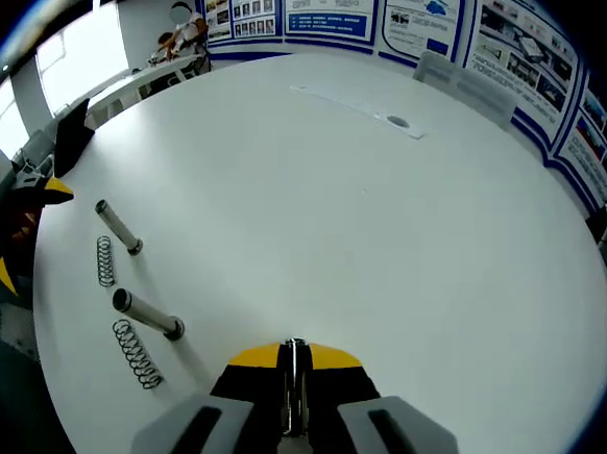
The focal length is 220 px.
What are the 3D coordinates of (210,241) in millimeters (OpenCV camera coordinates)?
(-73, 10, 161)

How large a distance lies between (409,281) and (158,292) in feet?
0.611

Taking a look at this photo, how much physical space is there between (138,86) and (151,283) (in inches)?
82.42

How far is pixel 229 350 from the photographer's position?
0.370ft

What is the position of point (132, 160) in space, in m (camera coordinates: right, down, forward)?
(-0.249, -0.103, 0.242)

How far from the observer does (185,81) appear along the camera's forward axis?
53.8cm

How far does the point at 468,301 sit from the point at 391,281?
75 millimetres

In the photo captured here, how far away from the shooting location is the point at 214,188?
0.198 meters

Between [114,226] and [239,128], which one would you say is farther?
[239,128]

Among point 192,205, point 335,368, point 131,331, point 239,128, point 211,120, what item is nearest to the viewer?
point 335,368

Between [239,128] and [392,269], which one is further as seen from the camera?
[239,128]

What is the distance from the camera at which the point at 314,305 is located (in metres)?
0.133

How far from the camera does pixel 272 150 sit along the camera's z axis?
237mm

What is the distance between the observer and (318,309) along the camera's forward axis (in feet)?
0.432

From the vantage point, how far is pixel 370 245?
16.3cm

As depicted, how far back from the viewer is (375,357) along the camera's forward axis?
4.43 inches

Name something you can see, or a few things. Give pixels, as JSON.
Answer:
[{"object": "metal pin", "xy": [292, 384]}]

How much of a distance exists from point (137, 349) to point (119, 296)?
68mm
